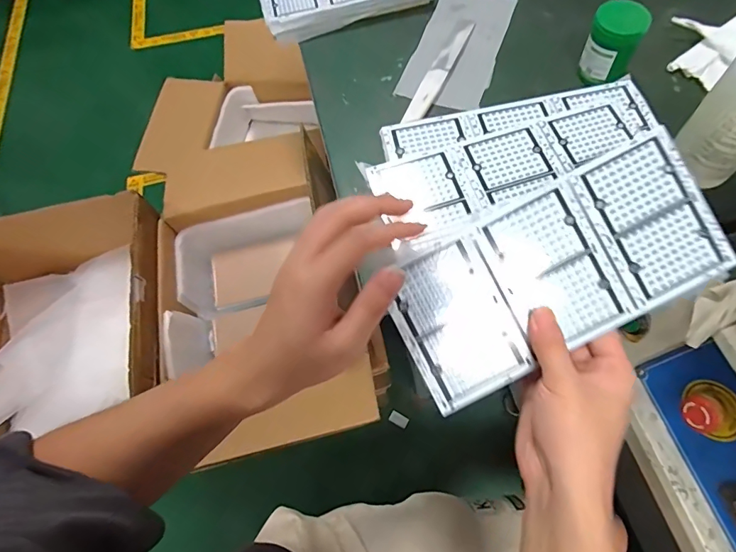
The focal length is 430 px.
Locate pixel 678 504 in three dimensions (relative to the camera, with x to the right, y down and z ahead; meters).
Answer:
(0.350, 0.257, 0.450)

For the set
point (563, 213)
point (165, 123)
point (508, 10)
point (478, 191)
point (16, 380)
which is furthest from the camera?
point (165, 123)

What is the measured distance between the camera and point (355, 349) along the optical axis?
276 mm

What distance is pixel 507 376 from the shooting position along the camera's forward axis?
0.307 metres

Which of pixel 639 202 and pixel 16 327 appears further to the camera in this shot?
pixel 16 327

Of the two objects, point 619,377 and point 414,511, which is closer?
point 619,377

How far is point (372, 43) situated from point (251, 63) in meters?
0.687

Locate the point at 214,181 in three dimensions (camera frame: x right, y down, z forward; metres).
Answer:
(-0.274, -0.171, 0.802)

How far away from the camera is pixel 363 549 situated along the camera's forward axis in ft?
1.587

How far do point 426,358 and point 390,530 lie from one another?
0.316 m

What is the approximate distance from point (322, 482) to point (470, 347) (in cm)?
76.0

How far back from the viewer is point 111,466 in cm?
31.8

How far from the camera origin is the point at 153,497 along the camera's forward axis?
358 millimetres

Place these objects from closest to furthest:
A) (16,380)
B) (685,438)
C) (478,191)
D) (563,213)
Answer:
(563,213)
(478,191)
(685,438)
(16,380)

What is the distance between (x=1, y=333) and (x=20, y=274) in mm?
115

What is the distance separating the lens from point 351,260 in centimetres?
27.1

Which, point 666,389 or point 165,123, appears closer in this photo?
point 666,389

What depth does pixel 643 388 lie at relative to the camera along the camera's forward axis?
509mm

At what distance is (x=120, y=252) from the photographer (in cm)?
88.5

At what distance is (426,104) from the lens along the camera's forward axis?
549 millimetres

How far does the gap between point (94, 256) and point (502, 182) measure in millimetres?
840

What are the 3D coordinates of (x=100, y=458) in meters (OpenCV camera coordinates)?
(-0.188, 0.130, 0.322)

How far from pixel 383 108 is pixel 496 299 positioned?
35.9cm
